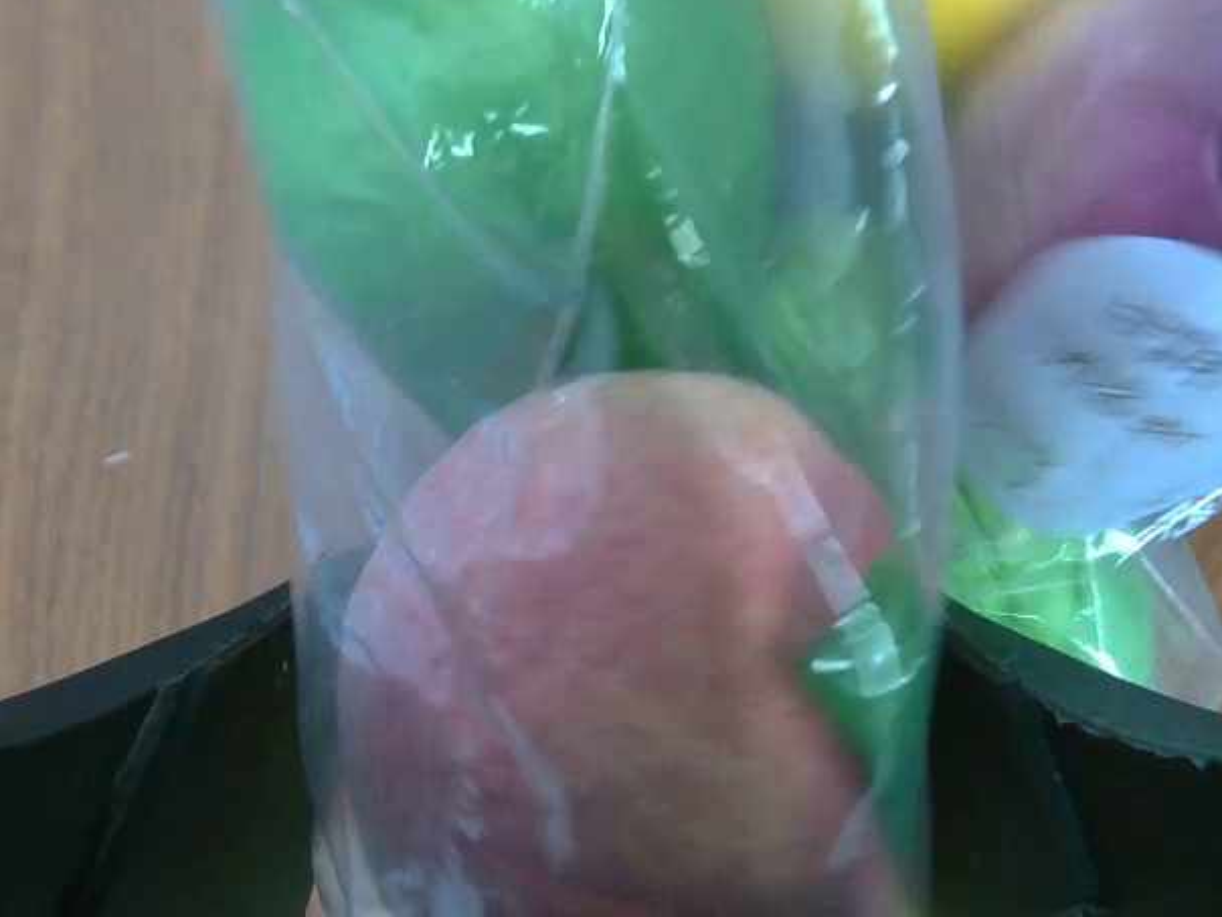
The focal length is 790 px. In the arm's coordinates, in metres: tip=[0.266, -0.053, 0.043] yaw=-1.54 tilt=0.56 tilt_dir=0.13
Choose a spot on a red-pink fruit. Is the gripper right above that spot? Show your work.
Red-pink fruit: at (585, 733)
Spot straight below the gripper: (614, 568)
Error right in the picture ≈ 0.004 m
Error up in the picture ≈ 0.011 m (measured in the arm's xy plane; from this camera angle, the point appears below the landing spot)
Picture right, in the arm's axes = (cos(yaw), sin(yaw)) = (cos(-1.54), sin(-1.54)) = (0.031, -1.000)
Picture up, in the arm's axes = (-sin(yaw), cos(yaw)) = (1.000, 0.031)
Move = error right × picture right + error up × picture up = 0.004 × (0.031, -1.000) + 0.011 × (1.000, 0.031) = (0.011, -0.004) m
Target = tip + move = (0.266, -0.053) + (0.011, -0.004) = (0.277, -0.057) m
Distance to move = √(0.011² + (-0.004)²) = 0.012 m
Lined up (within 0.02 m)? 0.012 < 0.02, so yes
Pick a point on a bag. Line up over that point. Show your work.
Bag: at (626, 703)
Spot straight below the gripper: (614, 568)
Error right in the picture ≈ 0.008 m
Error up in the picture ≈ 0.014 m (measured in the arm's xy plane; from this camera angle, the point appears below the landing spot)
Picture right, in the arm's axes = (cos(yaw), sin(yaw)) = (cos(-1.54), sin(-1.54)) = (0.031, -1.000)
Picture up, in the arm's axes = (-sin(yaw), cos(yaw)) = (1.000, 0.031)
Move = error right × picture right + error up × picture up = 0.008 × (0.031, -1.000) + 0.014 × (1.000, 0.031) = (0.014, -0.008) m
Target = tip + move = (0.266, -0.053) + (0.014, -0.008) = (0.280, -0.061) m
Distance to move = √(0.014² + (-0.008)²) = 0.016 m
Lined up already (within 0.02 m)? 0.016 < 0.02, so yes
